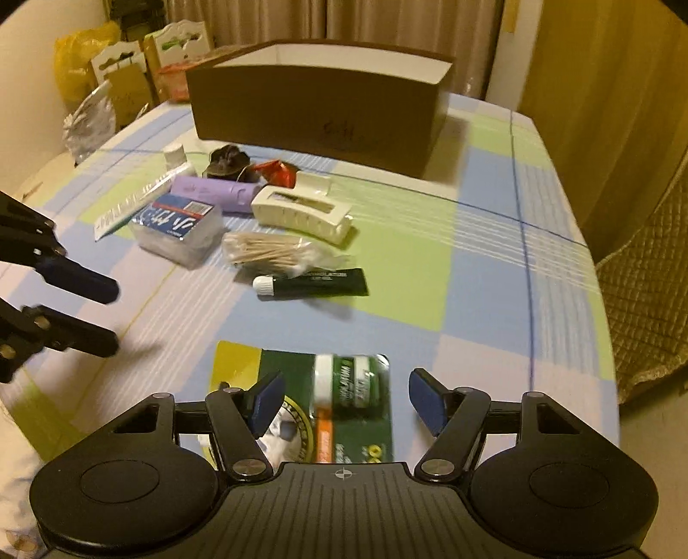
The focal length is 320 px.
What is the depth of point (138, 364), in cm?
19.3
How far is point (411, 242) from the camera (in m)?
0.276
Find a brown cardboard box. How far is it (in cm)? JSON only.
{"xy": [364, 103], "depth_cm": 29.7}
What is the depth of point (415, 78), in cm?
44.0
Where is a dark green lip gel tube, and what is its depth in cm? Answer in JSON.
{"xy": [326, 282], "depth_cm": 23.3}
